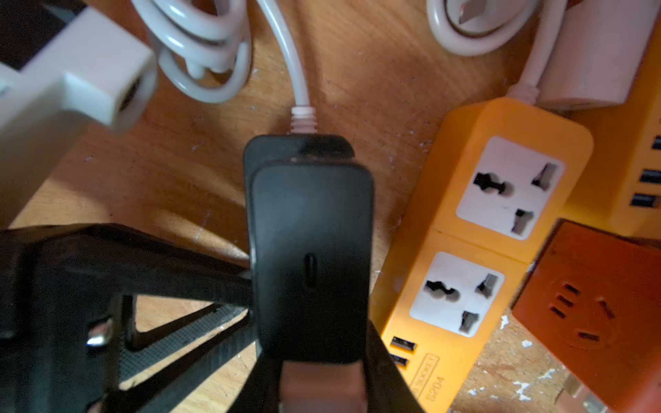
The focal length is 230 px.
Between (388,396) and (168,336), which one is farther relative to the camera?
(168,336)

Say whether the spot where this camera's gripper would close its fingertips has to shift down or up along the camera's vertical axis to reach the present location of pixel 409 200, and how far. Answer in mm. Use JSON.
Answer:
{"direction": "up", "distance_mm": 51}

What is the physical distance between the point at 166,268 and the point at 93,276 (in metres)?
0.019

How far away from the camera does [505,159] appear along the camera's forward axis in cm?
9.5

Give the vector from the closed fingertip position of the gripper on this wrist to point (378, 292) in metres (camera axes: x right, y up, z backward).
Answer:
(0.031, 0.002, -0.039)

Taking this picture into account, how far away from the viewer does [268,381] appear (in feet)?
0.220

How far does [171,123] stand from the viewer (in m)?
0.128

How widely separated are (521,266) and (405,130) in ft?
0.261

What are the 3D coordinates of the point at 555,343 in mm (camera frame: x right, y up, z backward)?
(113, -64, -112)

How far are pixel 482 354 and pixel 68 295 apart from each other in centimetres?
20.6

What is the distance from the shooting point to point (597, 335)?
0.322 ft

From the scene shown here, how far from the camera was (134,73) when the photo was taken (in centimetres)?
6.9

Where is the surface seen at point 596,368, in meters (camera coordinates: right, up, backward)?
(0.113, -0.064, -0.096)

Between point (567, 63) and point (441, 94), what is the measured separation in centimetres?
4.7

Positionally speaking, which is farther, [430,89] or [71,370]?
[430,89]

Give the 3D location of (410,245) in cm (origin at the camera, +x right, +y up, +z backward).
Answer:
(4.3, -2.0, -11.5)

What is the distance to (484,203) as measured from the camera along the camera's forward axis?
99 mm

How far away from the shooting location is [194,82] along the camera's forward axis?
11.7cm

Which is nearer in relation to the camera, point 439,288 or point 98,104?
point 98,104

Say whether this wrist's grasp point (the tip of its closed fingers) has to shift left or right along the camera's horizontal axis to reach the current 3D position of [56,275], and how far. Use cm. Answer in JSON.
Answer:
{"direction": "left", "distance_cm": 7.9}

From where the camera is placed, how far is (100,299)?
0.243ft

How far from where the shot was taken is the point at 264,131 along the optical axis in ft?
0.415

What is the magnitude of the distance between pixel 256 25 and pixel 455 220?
12.9cm

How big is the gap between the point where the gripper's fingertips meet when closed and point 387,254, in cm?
6.0
